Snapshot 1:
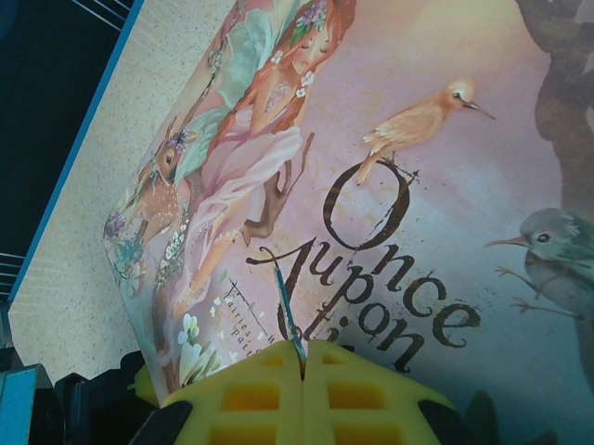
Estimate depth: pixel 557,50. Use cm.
8.0
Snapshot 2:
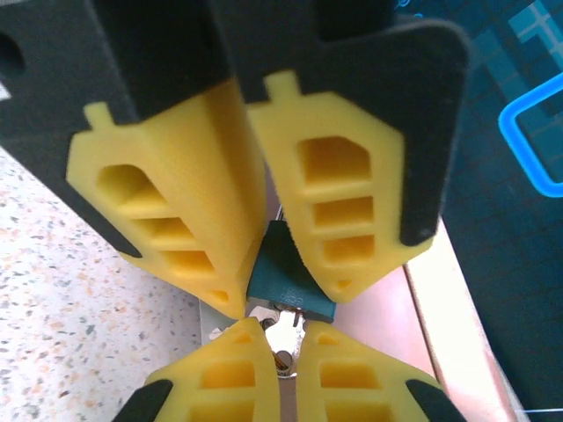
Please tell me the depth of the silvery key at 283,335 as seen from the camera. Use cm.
8.4
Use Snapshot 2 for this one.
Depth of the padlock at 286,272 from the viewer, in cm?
9.0
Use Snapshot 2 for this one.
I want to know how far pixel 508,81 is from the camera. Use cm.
42.8
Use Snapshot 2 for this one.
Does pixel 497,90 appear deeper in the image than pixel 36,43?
Yep.
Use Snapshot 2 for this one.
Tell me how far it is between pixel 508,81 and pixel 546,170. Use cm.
12.1
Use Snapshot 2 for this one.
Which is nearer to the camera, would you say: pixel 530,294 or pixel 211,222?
pixel 211,222
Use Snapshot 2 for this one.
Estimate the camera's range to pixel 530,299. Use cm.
46.0
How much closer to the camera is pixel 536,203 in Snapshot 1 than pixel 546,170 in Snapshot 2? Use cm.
34.6
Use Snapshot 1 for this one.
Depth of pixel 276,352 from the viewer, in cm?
8.4
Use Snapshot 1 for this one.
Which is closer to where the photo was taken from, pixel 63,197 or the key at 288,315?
key at 288,315
